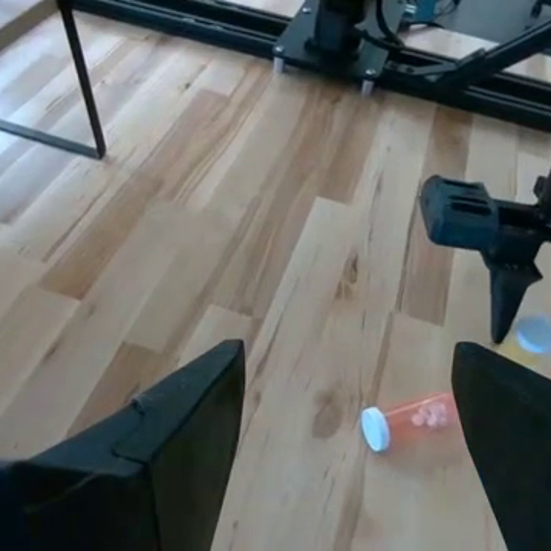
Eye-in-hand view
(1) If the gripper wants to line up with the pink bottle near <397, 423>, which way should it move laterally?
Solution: right
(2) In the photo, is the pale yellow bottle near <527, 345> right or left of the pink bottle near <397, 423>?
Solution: right
